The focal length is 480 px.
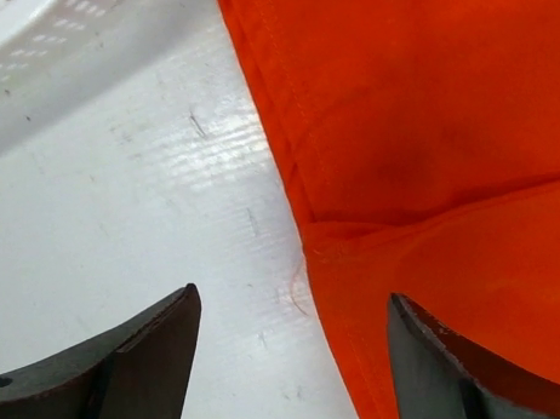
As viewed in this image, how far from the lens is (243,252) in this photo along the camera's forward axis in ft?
0.827

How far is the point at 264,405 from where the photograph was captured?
267mm

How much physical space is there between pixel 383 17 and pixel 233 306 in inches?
6.44

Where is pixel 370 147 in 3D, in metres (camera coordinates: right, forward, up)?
(0.044, 0.232, 0.030)

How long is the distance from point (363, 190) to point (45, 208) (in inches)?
6.62

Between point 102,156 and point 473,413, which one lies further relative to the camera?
point 102,156

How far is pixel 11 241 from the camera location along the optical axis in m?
0.266

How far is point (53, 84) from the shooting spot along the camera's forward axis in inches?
9.75

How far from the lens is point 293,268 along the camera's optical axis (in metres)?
0.250

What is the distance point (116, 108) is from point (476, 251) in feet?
0.636

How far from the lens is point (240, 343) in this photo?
0.858 ft

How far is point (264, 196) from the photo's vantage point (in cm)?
24.5

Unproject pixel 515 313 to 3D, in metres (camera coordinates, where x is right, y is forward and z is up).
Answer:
(0.122, 0.234, -0.053)

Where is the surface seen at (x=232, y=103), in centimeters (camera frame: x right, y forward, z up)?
(-2.3, 23.9, 5.2)

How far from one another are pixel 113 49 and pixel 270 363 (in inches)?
7.17

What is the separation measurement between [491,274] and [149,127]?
7.39 inches

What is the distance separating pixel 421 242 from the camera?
22.6 cm

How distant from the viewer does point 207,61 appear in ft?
0.777

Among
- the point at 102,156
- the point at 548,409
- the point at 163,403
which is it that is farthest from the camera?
the point at 102,156

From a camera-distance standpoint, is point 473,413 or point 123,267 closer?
point 473,413

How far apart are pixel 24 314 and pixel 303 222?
169 mm

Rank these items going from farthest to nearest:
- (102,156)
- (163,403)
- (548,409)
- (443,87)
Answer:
(102,156) → (443,87) → (163,403) → (548,409)

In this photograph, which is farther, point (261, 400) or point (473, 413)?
point (261, 400)
